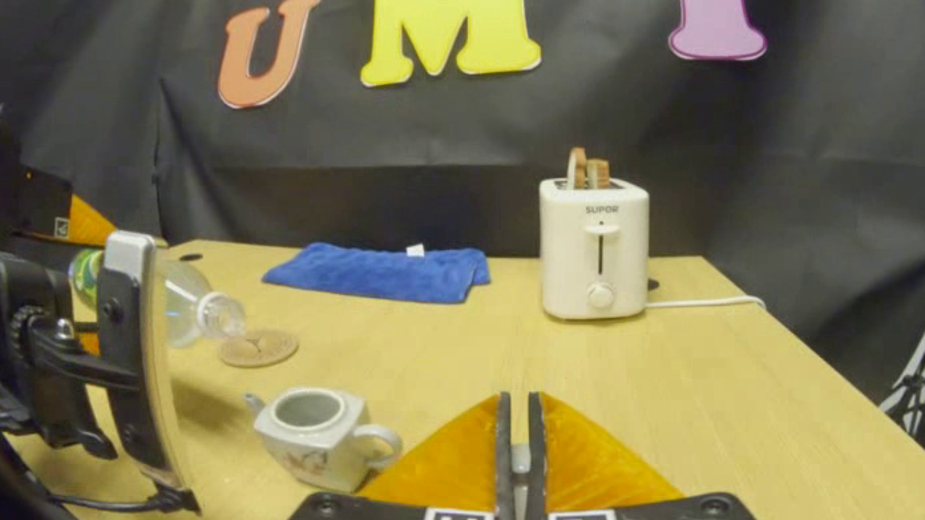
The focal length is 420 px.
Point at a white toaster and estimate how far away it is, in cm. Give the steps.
Location: (596, 222)
Endpoints: (541, 248), (647, 248)
Apparent size = 647 − 541 = 106 px
Physical size ≈ 12.0 cm
Depth = focal length × physical size ÷ apparent size = 420 × 12.0 ÷ 106 = 47.5 cm
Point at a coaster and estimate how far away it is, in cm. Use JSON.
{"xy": [259, 349], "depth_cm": 35.9}
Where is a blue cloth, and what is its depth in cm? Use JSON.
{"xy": [336, 269], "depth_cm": 61.2}
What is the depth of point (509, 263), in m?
0.719
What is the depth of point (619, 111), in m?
0.633
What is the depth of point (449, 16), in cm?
68.1
